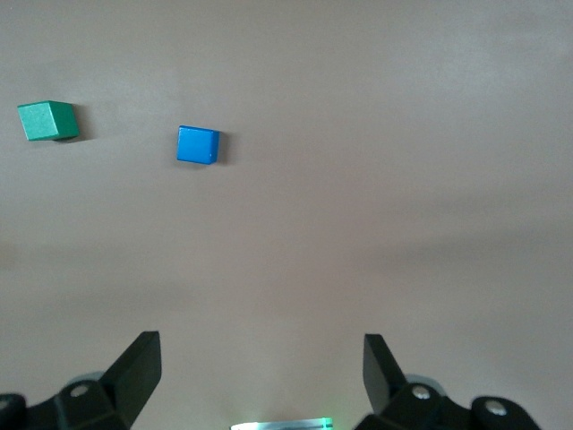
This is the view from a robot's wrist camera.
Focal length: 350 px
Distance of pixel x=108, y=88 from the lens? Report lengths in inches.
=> ~20.6 in.
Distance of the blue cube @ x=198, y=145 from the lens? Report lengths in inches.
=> ~19.5 in.
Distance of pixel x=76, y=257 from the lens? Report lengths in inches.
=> ~23.1 in.
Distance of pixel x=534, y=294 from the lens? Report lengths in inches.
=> ~23.1 in.
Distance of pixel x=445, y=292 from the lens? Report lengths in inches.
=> ~23.2 in.
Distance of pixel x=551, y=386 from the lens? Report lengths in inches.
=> ~24.6 in.
